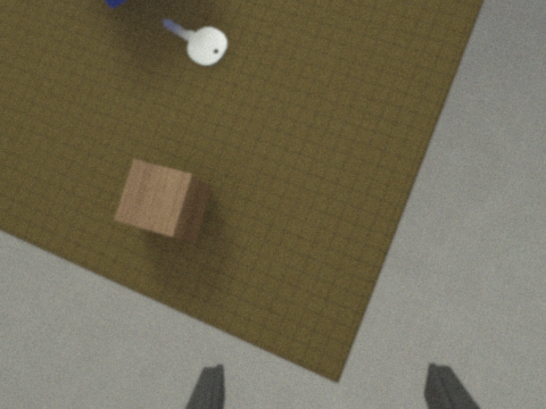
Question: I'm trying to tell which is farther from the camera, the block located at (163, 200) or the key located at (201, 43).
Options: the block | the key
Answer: the key

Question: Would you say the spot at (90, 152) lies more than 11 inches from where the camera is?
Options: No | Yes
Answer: Yes

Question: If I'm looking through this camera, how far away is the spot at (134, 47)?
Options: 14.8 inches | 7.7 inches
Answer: 14.8 inches

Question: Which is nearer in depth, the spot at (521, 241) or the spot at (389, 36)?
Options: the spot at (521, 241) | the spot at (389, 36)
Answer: the spot at (389, 36)

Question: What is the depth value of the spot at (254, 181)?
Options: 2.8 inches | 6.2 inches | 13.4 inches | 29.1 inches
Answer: 13.4 inches

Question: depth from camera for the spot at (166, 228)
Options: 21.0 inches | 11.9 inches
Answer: 11.9 inches

